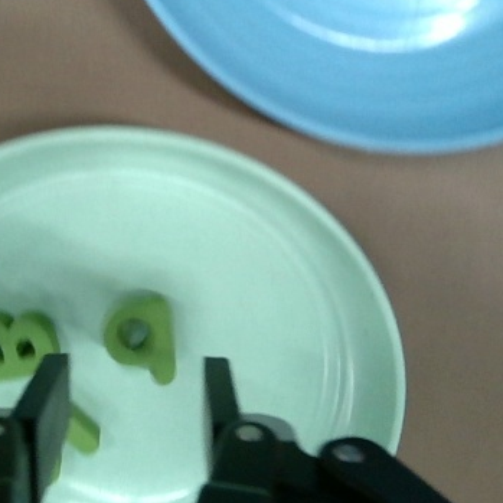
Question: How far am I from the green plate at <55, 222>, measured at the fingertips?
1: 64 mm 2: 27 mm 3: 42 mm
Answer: 1

